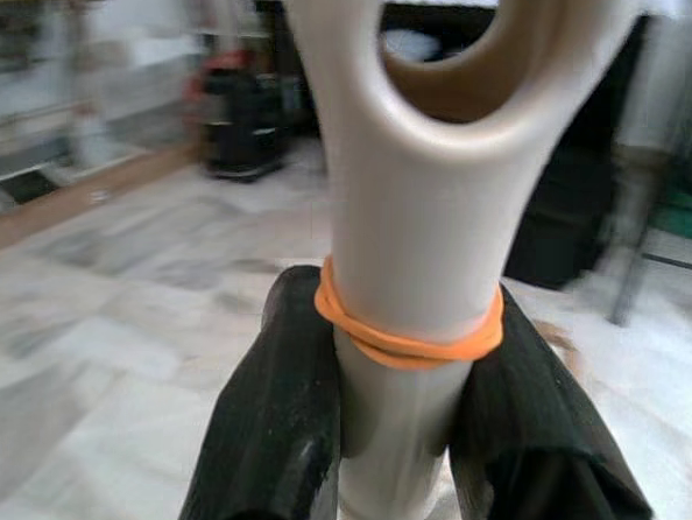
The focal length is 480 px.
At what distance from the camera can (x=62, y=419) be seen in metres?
1.007

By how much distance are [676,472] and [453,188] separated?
1.121 m

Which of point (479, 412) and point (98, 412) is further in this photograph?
point (98, 412)

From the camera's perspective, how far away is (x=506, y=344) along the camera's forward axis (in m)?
0.068

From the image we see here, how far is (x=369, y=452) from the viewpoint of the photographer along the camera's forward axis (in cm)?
7.6

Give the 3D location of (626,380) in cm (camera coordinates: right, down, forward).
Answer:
(63.4, 27.3, 106.0)

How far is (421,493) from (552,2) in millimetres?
82

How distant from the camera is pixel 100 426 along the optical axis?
99.1 centimetres

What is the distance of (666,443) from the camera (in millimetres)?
938

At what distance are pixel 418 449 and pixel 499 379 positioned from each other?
19mm

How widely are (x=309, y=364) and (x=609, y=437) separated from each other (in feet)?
0.139

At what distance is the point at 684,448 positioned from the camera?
93.1 cm

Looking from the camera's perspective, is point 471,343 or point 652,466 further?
point 652,466

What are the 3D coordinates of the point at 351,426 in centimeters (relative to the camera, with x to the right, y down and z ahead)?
(0.1, 2.5, 7.2)

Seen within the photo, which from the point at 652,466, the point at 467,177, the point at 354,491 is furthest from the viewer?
the point at 652,466

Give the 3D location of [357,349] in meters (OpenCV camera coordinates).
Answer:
(0.001, 0.011, 0.061)

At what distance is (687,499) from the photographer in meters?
0.856

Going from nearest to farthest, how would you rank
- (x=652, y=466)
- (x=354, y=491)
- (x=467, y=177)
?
(x=467, y=177) < (x=354, y=491) < (x=652, y=466)

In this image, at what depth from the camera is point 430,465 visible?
0.081 meters

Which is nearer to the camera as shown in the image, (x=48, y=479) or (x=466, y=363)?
(x=466, y=363)

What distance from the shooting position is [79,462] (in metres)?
0.929

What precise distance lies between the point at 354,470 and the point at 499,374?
0.033 m

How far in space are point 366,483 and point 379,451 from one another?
0.042 feet
